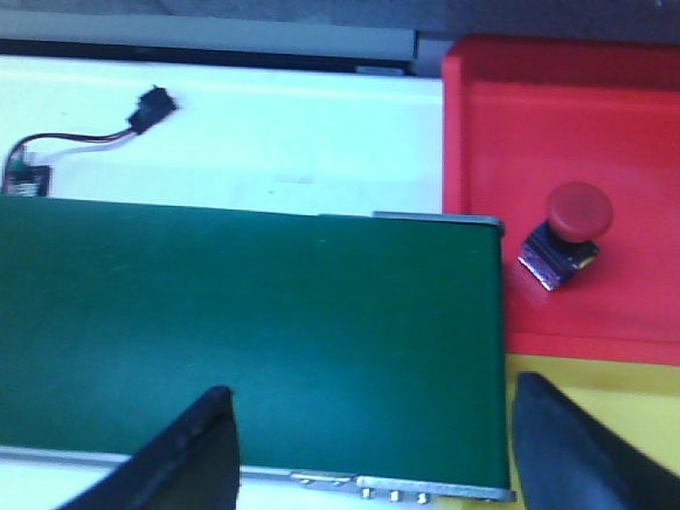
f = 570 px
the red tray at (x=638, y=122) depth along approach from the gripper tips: 37 centimeters.
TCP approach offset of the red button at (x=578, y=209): 23 centimeters.
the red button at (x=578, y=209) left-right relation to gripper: Right.
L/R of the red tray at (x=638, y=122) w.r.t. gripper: Right.
